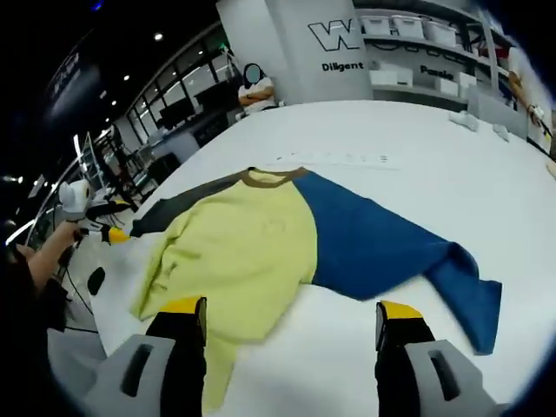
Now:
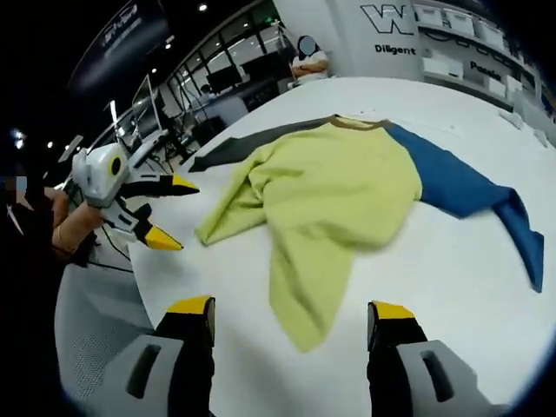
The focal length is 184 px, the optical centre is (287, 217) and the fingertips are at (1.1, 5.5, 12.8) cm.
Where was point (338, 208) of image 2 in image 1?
[225, 300]
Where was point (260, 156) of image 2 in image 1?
[174, 230]
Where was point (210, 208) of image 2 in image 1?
[138, 286]
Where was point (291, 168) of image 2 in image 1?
[192, 251]
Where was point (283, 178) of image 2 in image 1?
[187, 261]
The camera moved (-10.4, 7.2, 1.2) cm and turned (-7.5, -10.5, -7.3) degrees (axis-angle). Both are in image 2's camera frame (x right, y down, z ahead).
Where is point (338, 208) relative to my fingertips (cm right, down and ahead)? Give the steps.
In image 1: (225, 300)
Lens distortion: too large to triangulate
Depth ≈ 20.3 cm
Right of the camera = (x - centre x) · depth / focal length = (338 - 287) · 20.3 / 184 = 5.6 cm
Down from the camera = (y - centre y) · depth / focal length = (208 - 217) · 20.3 / 184 = -1.0 cm
From the fingertips = (right, down, depth) - fingertips = (5.6, -1.0, 20.3) - (1.1, 5.5, 12.8) = (4.5, -6.5, 7.5) cm
Between the fingers? no
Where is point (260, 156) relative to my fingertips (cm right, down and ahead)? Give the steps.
In image 1: (174, 230)
Lens distortion: too large to triangulate
Depth ≈ 32.8 cm
Right of the camera ≈ -5.2 cm
Down from the camera ≈ -11.4 cm
From the fingertips = (right, down, depth) - fingertips = (-5.2, -11.4, 32.8) - (1.1, 5.5, 12.8) = (-6.3, -16.9, 20.0) cm
Between the fingers? no
